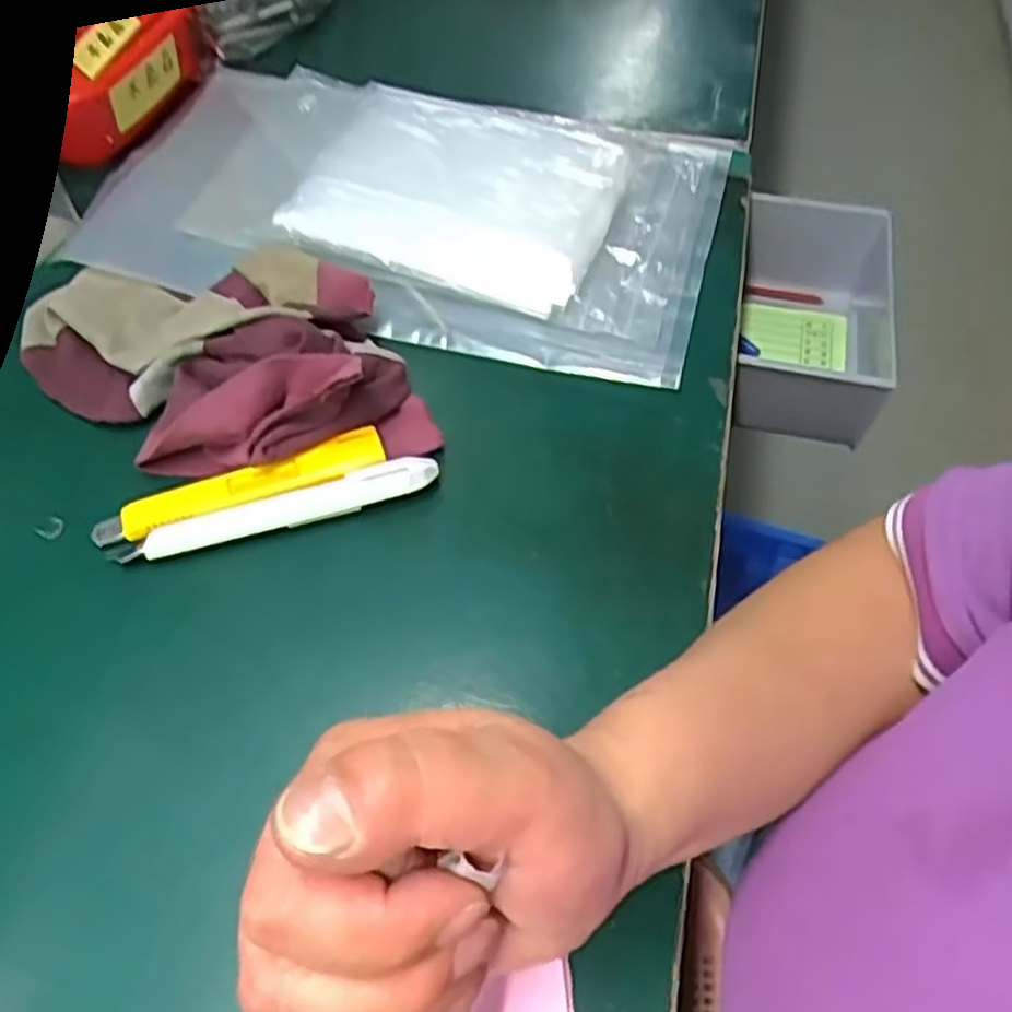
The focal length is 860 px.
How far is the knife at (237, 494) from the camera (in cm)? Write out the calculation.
Edge pixels: (90, 536), (381, 442)
True size parallel to the image plane ≈ 13.4 cm
Apparent size = sqrt((381 - 90)^2 + (536 - 442)^2) = 306 px
Distance from the camera = focal length * true size / apparent size = 860 * 13.4 / 306 = 37.7 cm
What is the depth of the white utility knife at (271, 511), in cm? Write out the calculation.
Edge pixels: (114, 562), (439, 467)
True size parallel to the image plane ≈ 14.5 cm
Apparent size = sqrt((439 - 114)^2 + (562 - 467)^2) = 339 px
Distance from the camera = focal length * true size / apparent size = 860 * 14.5 / 339 = 36.8 cm
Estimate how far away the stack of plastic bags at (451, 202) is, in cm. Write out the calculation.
Edge pixels: (323, 151), (602, 244)
True size parallel to the image plane ≈ 16.2 cm
Apparent size = sqrt((602 - 323)^2 + (244 - 151)^2) = 294 px
Distance from the camera = focal length * true size / apparent size = 860 * 16.2 / 294 = 47.4 cm
